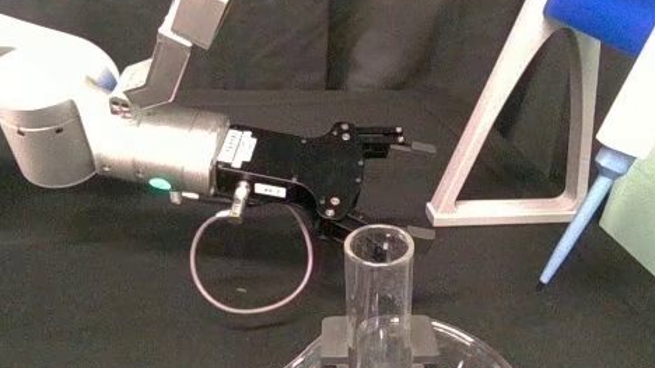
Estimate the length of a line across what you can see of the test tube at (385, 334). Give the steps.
Physical size ~ 1.6 cm
Opposite edges: (346, 335), (410, 334)
Apparent size = sqrt((410 - 346)**2 + (335 - 334)**2) = 64 px
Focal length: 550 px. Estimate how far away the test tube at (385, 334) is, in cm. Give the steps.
Depth = focal length * physical size / apparent size = 550 * 1.6 / 64 = 13.8 cm
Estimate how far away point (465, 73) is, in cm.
84.4
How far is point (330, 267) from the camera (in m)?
0.455
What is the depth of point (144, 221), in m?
0.491
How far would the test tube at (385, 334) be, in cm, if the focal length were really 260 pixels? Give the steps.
Depth = focal length * physical size / apparent size = 260 * 1.6 / 64 = 6.5 cm
